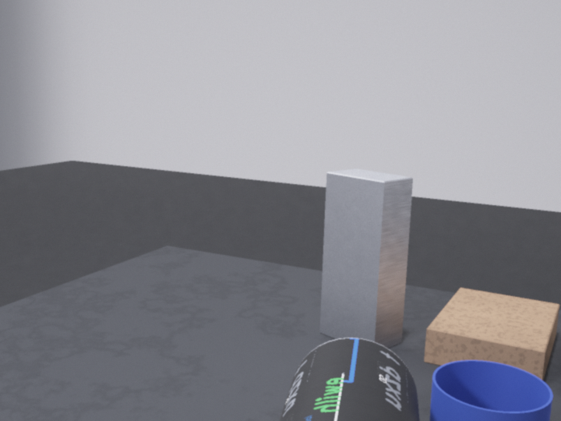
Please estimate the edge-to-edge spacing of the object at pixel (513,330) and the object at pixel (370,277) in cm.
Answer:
2.4 cm
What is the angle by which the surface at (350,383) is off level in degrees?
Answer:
1 deg
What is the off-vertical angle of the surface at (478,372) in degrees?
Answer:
0 deg
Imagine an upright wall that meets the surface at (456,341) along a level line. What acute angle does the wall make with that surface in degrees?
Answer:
0 deg
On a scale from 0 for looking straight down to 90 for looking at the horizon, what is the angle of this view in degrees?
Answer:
78 deg
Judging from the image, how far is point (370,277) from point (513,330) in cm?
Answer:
10.6 cm
